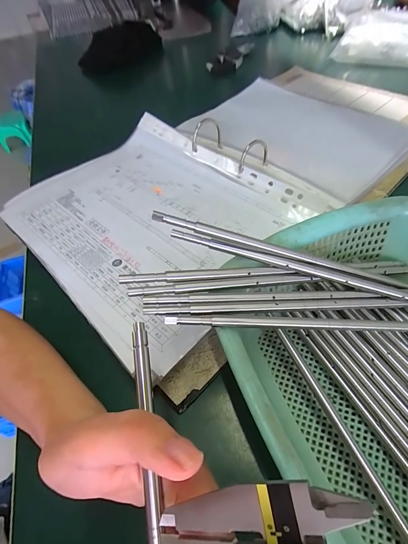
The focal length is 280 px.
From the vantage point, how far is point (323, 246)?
0.777 feet

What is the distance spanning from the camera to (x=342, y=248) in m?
0.25

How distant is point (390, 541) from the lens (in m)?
0.15

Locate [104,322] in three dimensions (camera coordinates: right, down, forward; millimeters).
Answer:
(-85, 45, 246)

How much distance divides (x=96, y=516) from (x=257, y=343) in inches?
12.58

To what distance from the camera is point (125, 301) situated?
25.8cm

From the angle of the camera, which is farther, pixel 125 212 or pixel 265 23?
pixel 265 23

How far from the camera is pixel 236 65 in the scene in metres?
0.64

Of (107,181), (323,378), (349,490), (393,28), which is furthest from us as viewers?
(393,28)

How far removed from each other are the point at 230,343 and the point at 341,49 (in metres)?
0.70

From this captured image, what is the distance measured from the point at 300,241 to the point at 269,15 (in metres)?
0.81

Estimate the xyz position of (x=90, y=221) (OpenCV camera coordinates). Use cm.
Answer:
(-12.6, -5.5, 33.1)

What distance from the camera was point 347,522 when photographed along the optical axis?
0.08 metres

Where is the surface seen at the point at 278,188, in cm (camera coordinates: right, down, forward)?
(8.4, -9.1, 30.9)

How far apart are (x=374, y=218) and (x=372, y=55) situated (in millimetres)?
547

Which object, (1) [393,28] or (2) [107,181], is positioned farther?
(1) [393,28]

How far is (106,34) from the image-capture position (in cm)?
67.5

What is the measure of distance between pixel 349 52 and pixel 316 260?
2.044 feet

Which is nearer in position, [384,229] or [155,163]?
[384,229]

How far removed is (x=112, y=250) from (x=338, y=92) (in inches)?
20.11

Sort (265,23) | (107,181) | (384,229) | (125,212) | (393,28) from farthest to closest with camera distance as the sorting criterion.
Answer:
(265,23)
(393,28)
(107,181)
(125,212)
(384,229)

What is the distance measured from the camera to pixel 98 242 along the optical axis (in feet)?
1.02

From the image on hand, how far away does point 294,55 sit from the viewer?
76.2cm
